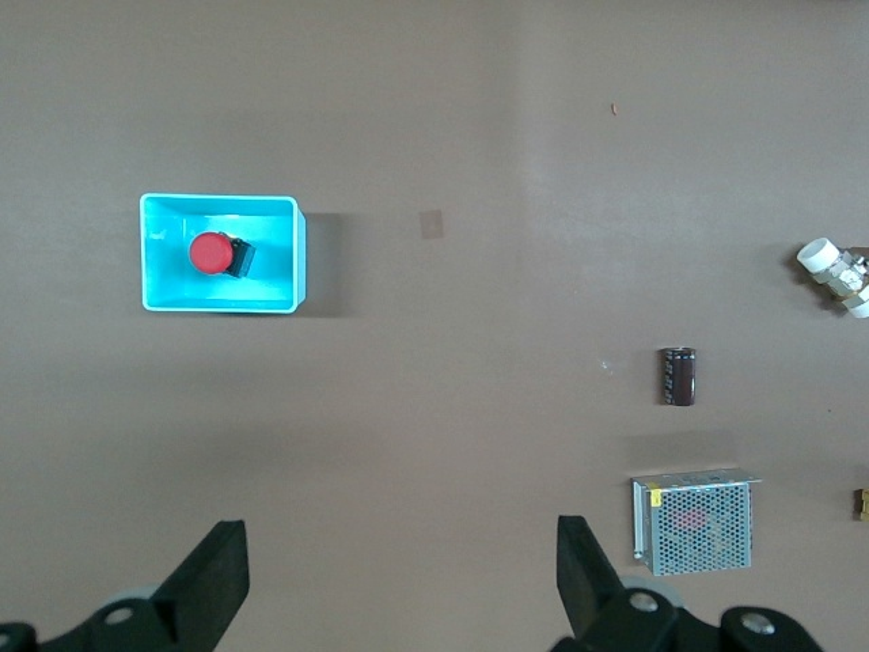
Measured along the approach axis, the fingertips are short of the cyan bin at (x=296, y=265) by 13.4 inches.
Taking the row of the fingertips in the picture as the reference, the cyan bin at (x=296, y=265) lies above it.
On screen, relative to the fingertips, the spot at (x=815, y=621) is lower.
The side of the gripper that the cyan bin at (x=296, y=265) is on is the left.
